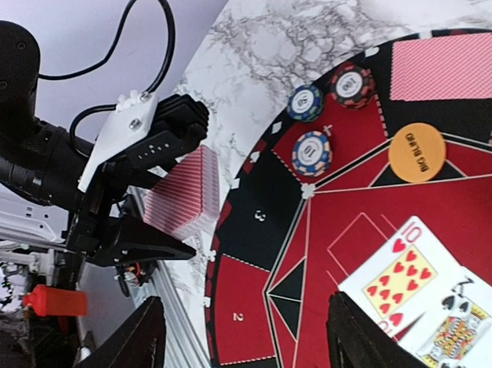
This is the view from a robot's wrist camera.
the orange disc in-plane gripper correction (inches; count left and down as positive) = [-5.3, -0.2]
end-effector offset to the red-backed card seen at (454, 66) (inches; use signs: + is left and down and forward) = [-7.0, -3.0, 5.7]
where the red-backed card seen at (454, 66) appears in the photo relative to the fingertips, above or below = above
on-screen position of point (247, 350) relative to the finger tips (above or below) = below
